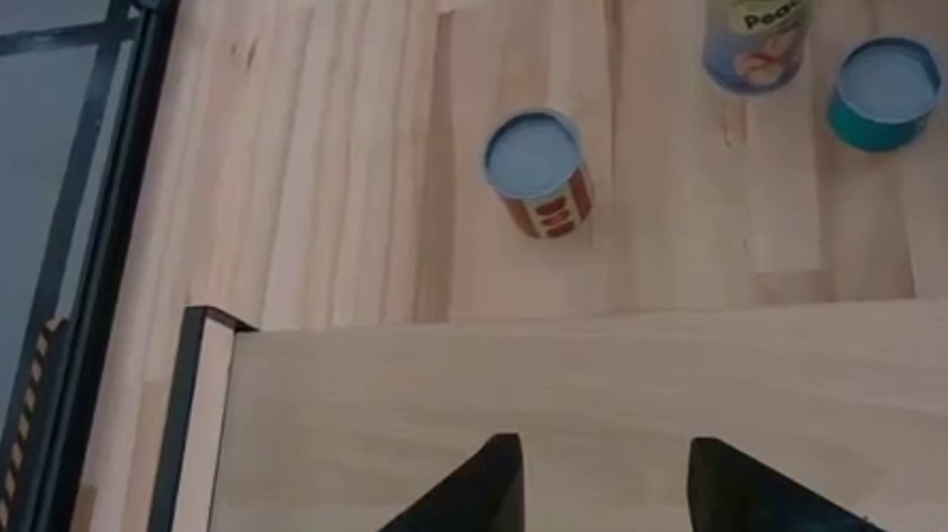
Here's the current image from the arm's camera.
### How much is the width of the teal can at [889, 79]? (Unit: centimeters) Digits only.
6.5

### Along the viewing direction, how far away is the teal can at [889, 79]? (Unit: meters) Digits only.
0.426

